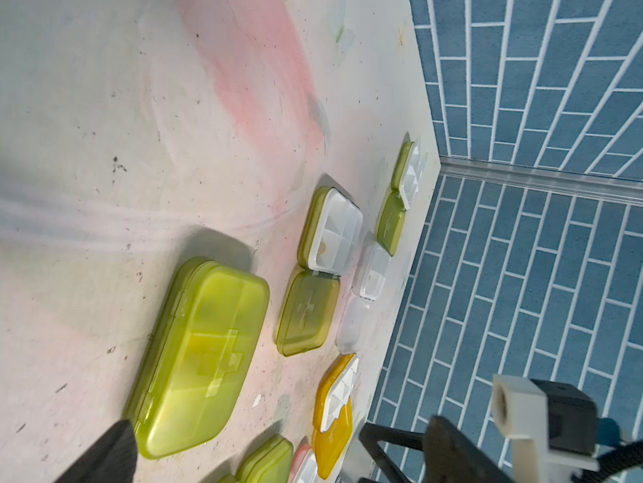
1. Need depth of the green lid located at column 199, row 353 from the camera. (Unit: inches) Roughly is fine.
7
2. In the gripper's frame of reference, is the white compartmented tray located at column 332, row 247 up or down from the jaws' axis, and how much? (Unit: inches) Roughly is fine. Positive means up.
-2
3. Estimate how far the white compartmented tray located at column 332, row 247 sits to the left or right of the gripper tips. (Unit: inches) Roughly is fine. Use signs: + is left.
-2
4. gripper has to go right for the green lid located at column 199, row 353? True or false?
False
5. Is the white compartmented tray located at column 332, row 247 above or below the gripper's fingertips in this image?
Above
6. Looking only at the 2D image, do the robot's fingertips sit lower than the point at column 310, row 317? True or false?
True
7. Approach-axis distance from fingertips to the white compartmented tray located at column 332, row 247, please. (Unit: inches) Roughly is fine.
8
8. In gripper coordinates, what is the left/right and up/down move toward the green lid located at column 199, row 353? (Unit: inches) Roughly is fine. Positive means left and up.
2, -2
